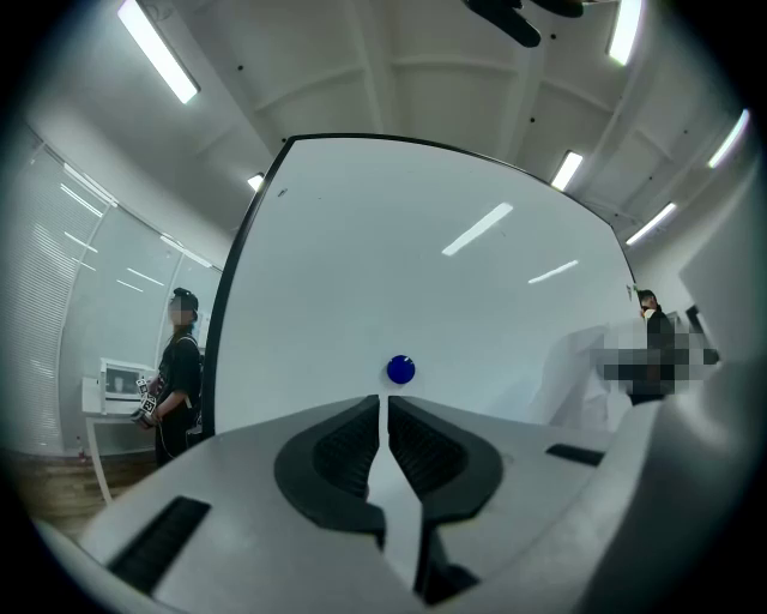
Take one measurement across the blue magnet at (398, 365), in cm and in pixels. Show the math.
True size ≈ 3.0 cm
Opposite edges: (394, 356), (407, 382)
Apparent size = √((407 − 394)² + (382 − 356)²) = 29 px
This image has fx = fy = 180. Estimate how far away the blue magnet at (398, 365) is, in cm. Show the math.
Distance = focal length × true size ÷ apparent size = 180 × 3.0 ÷ 29 = 18.6 cm
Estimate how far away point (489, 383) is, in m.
0.19
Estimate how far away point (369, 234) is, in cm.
24.0
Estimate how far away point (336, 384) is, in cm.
17.7
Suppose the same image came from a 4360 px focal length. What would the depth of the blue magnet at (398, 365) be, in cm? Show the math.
Distance = focal length × true size ÷ apparent size = 4360 × 3.0 ÷ 29 = 451.0 cm
